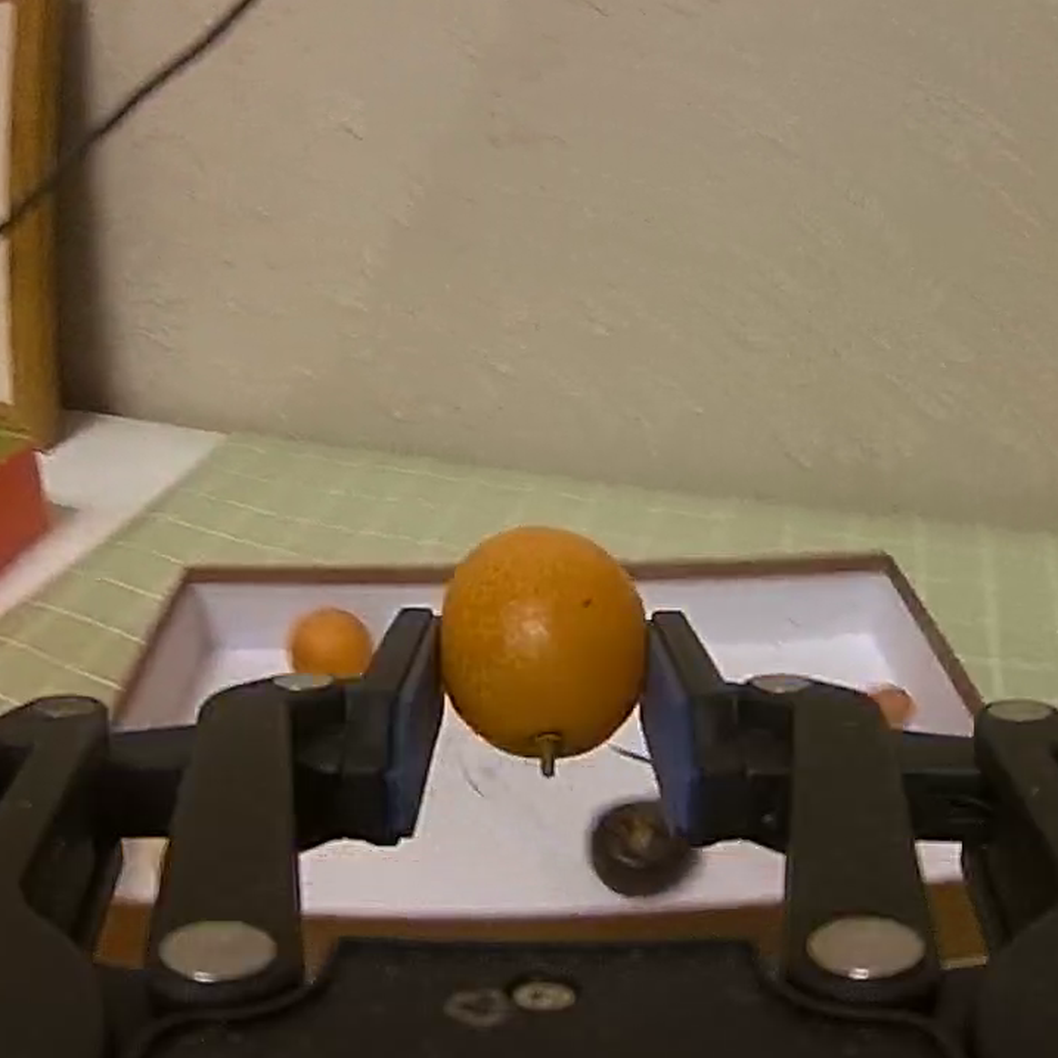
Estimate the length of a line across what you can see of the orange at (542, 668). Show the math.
Actual span ≈ 3.2 cm
Opposite edges: (542, 527), (542, 759)
Span in the image = 759 - 527 = 232 px
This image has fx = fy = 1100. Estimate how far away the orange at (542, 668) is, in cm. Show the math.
Distance from the camera = focal length · actual span / span in the image = 1100 · 3.2 / 232 = 15.2 cm
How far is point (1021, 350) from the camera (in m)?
0.596
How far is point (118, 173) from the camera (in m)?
0.727
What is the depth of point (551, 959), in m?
0.062
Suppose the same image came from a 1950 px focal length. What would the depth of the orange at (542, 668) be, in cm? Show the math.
Distance from the camera = focal length · actual span / span in the image = 1950 · 3.2 / 232 = 26.9 cm
